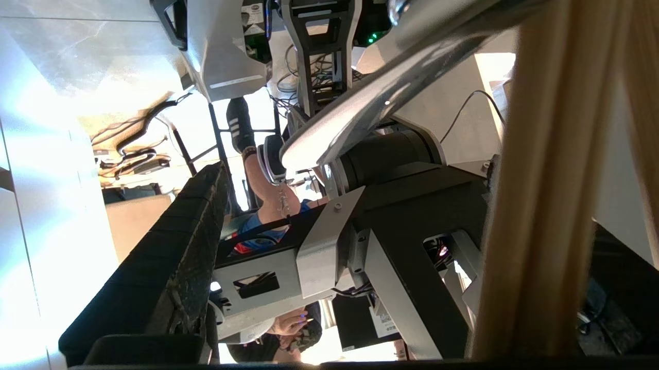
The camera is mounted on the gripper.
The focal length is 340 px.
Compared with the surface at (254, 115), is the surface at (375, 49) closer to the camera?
yes
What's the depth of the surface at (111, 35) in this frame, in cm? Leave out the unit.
87.2
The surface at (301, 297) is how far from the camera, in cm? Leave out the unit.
47.8
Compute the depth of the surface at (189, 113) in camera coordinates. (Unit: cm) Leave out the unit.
145.4
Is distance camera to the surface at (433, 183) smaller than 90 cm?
yes
